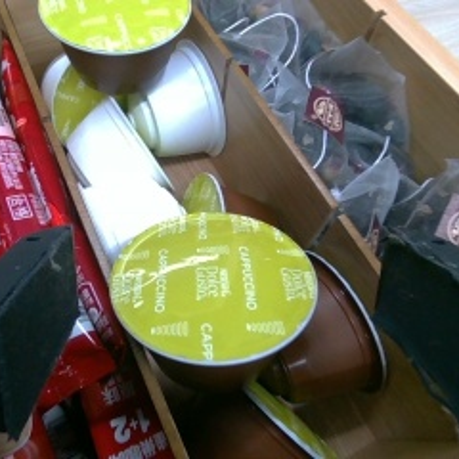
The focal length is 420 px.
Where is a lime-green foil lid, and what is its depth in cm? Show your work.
Pixel: (213, 285)
Edge pixels: (111, 288), (314, 288)
Apparent span = 314 - 111 = 203 px
True span: about 5.1 cm
Distance = focal length * true span / apparent span = 420 * 5.1 / 203 = 10.6 cm
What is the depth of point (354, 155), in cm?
16.2
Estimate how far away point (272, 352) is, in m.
0.090
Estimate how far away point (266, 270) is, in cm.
10.8
